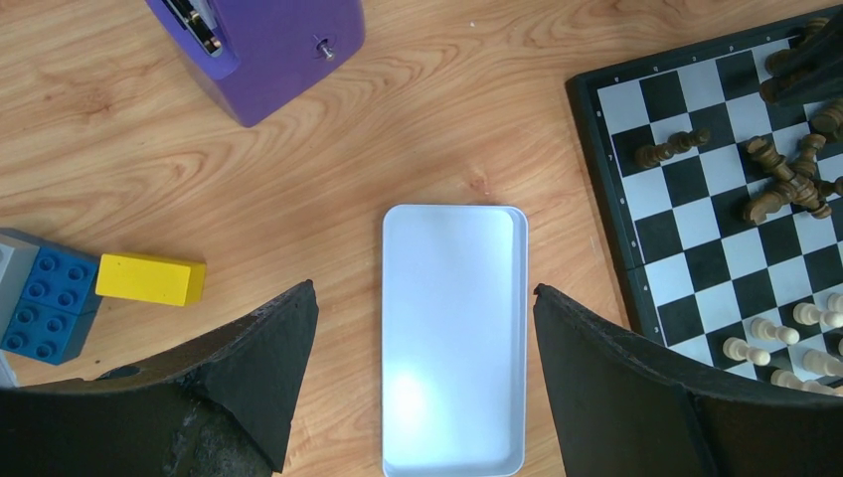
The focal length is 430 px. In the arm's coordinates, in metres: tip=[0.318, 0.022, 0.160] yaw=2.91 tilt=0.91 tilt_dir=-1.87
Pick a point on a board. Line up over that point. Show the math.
Board: pixel (715, 270)
Where the gripper would land: (403, 271)
Error right in the image ≈ 0.229 m
Error up in the image ≈ 0.003 m
Image right, in the arm's axes = (cos(yaw), sin(yaw)) = (cos(2.91), sin(2.91)) = (-0.973, 0.230)
Image up, in the arm's axes = (-sin(yaw), cos(yaw)) = (-0.230, -0.973)
Move = error right * image right + error up * image up = 0.229 * (-0.973, 0.230) + 0.003 * (-0.230, -0.973) = (-0.224, 0.050) m
New position = tip + move = (0.318, 0.022) + (-0.224, 0.050) = (0.094, 0.072) m
Distance to move = sqrt((-0.224)^2 + 0.050^2) = 0.230 m
Lined up before the move (within 0.02 m)? 0.230 >= 0.02, so no
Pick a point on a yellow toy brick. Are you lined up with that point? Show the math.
Yellow toy brick: pixel (138, 277)
Where the gripper would land: (403, 271)
Error right in the image ≈ -0.158 m
Error up in the image ≈ -0.004 m
Image right, in the arm's axes = (cos(yaw), sin(yaw)) = (cos(2.91), sin(2.91)) = (-0.973, 0.230)
Image up, in the arm's axes = (-sin(yaw), cos(yaw)) = (-0.230, -0.973)
Move = error right * image right + error up * image up = -0.158 * (-0.973, 0.230) + (-0.004) * (-0.230, -0.973) = (0.155, -0.032) m
New position = tip + move = (0.318, 0.022) + (0.155, -0.032) = (0.473, -0.010) m
Distance to move = sqrt(0.155^2 + (-0.032)^2) = 0.158 m
Lined up (within 0.02 m)? 0.158 >= 0.02, so no
